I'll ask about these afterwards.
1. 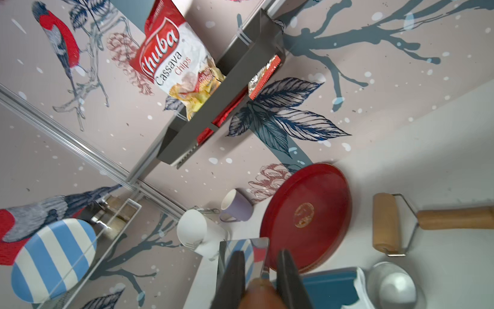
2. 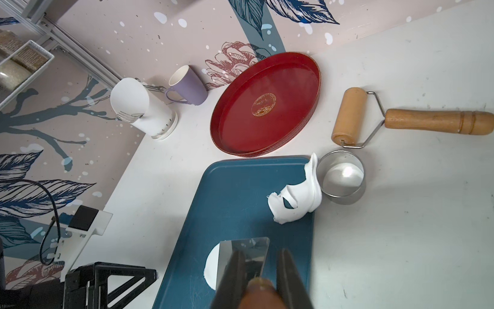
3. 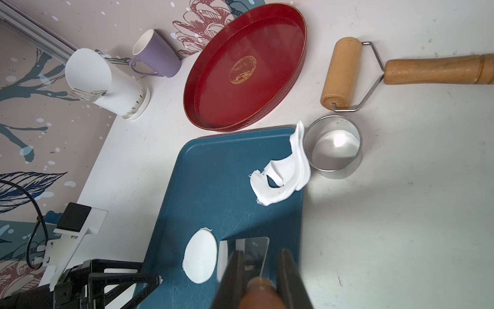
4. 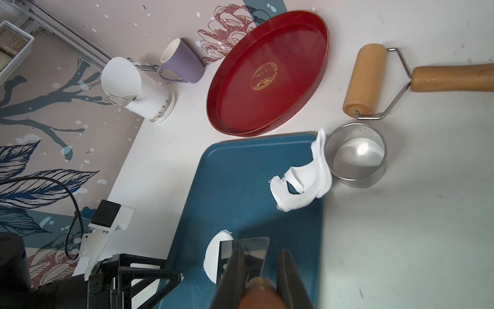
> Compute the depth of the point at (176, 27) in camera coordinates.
About 22.4 in.
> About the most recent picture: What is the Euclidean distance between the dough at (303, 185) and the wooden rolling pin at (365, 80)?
~6.1 in
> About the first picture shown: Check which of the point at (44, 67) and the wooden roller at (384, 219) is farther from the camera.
The point at (44, 67) is deeper.
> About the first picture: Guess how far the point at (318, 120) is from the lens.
Somewhere near 22.0 in.
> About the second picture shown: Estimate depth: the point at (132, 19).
About 22.9 in from the camera.
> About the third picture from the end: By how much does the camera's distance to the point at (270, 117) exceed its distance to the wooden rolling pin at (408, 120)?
Estimated 7.9 in.
